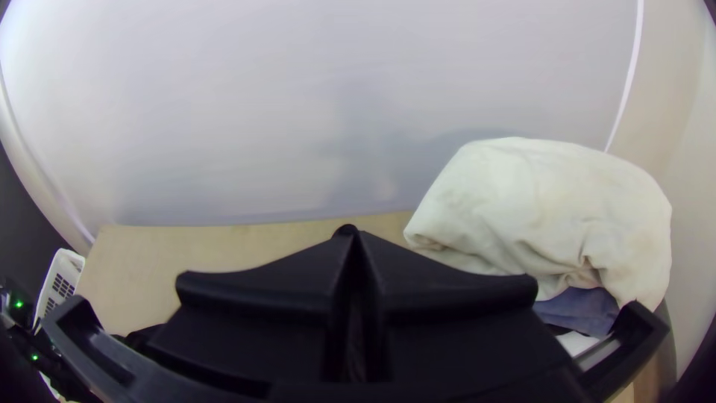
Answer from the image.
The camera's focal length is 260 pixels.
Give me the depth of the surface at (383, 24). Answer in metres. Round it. ~0.30 metres.
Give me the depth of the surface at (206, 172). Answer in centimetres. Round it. ~45 centimetres.
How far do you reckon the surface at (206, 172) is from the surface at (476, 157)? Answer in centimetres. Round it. ~47 centimetres.
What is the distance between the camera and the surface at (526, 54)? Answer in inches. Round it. ~13 inches.
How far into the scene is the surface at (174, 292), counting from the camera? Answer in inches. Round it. ~13 inches.
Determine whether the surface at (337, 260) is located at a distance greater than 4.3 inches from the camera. No.
